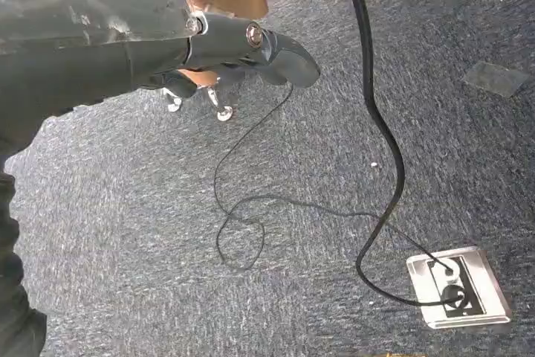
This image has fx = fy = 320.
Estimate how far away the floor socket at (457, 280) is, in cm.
48.6
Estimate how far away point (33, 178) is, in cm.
127.2
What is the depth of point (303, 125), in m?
0.784
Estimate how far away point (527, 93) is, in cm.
58.2
